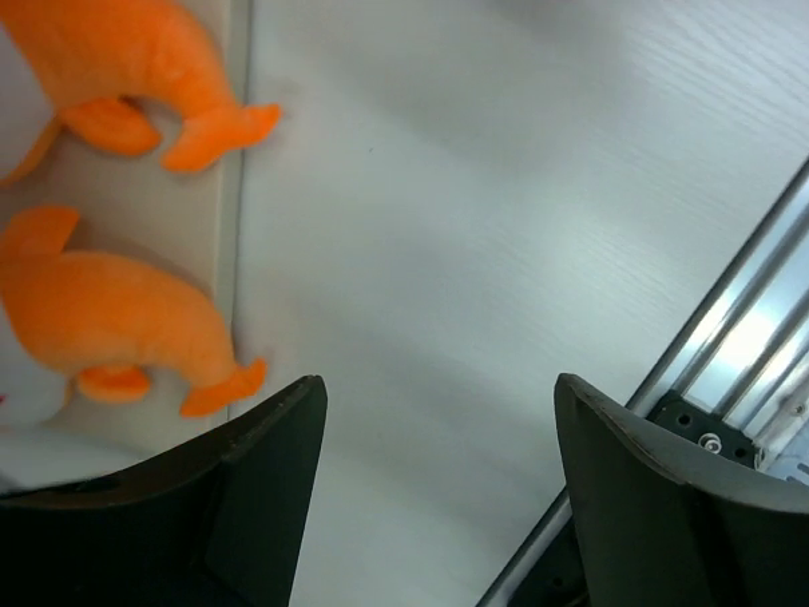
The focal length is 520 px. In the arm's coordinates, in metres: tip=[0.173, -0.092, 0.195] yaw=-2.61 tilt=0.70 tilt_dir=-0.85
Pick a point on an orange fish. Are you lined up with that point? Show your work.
Orange fish: pixel (96, 54)
Spot straight below the gripper: (486, 298)
Error right in the image ≈ -0.187 m
Error up in the image ≈ 0.130 m
Image right, in the arm's axes = (cos(yaw), sin(yaw)) = (cos(-2.61), sin(-2.61)) = (-0.862, -0.507)
Image up, in the arm's axes = (-sin(yaw), cos(yaw)) = (0.507, -0.862)
Move = error right · image right + error up · image up = -0.187 · (-0.862, -0.507) + 0.130 · (0.507, -0.862) = (0.227, -0.017) m
Goal = tip + move = (0.173, -0.092) + (0.227, -0.017) = (0.400, -0.109) m
Distance to move = √(0.227² + (-0.017)²) = 0.228 m
Lined up (within 0.02 m)? 0.228 ≥ 0.02, so no
